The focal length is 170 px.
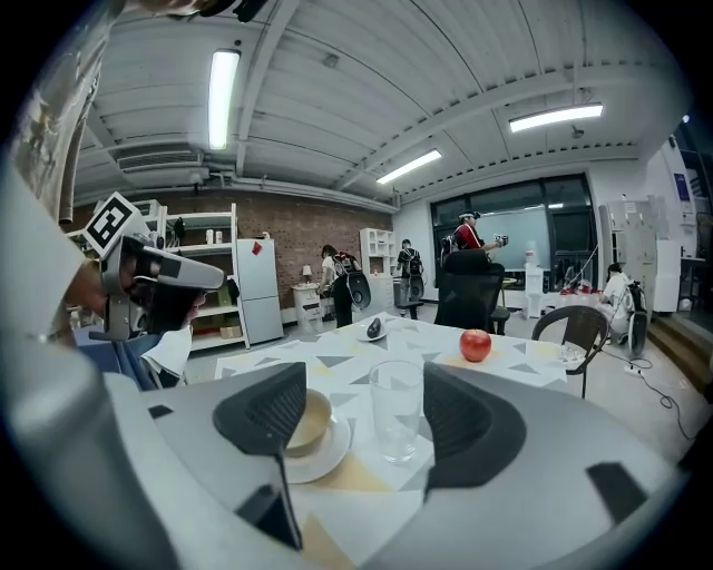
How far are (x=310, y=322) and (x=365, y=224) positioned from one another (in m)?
2.698

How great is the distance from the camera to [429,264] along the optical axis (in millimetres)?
3968

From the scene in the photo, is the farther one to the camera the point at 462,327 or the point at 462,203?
the point at 462,203

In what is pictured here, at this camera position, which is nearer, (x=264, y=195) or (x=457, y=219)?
(x=264, y=195)

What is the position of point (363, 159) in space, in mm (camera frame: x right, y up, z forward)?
(37, 2167, 2575)

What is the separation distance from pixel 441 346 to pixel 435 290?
3852 millimetres

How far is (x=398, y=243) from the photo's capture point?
4572 millimetres

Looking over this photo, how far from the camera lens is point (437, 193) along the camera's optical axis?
11.393 feet

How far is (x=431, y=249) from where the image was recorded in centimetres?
393.4

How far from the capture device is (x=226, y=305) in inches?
80.06

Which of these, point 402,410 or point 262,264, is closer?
point 402,410

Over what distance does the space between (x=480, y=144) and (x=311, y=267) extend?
376.1 cm

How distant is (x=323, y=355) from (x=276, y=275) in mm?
2840

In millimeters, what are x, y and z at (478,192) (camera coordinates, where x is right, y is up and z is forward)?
(2626, 2051, 3077)

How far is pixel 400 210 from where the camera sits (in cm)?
442.9

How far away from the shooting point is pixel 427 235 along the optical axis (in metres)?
3.932

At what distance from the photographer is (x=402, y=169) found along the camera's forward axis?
2339mm
